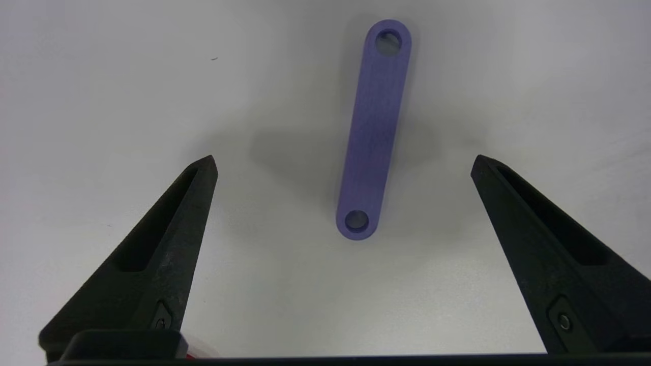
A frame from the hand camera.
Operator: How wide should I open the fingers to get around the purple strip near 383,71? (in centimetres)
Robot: I'd put it at 1.8 cm.
